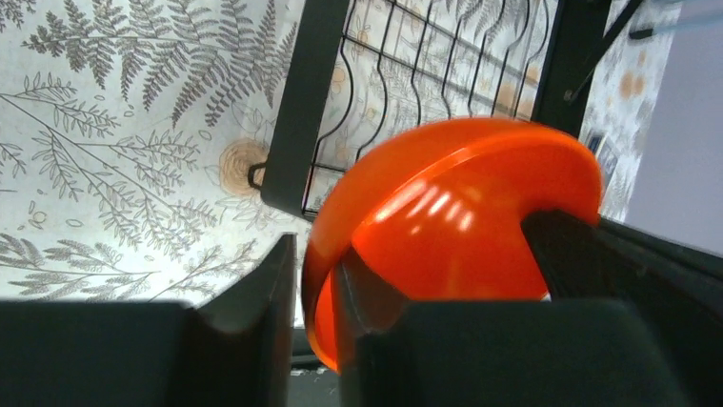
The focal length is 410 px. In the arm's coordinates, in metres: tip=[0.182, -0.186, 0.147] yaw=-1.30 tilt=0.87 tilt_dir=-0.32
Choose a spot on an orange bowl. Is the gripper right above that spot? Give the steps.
Orange bowl: pixel (430, 204)
Spot straight below the gripper: (198, 179)
Gap right in the image ≈ 0.053 m
Gap up in the image ≈ 0.005 m (as if seen from straight overhead; perspective puts the point's pixel below the landing spot)
Image right, in the arm's axes = (cos(yaw), sin(yaw)) = (cos(-1.30), sin(-1.30)) = (0.267, -0.964)
Image up, in the arm's axes = (-sin(yaw), cos(yaw)) = (0.964, 0.267)
Move = gap right × image right + gap up × image up = 0.053 × (0.267, -0.964) + 0.005 × (0.964, 0.267) = (0.019, -0.050) m
New position = tip + move = (0.182, -0.186) + (0.019, -0.050) = (0.201, -0.236) m
Length of the move = √(0.019² + (-0.050)²) = 0.053 m
Lined up (within 0.02 m)? 0.053 ≥ 0.02, so no
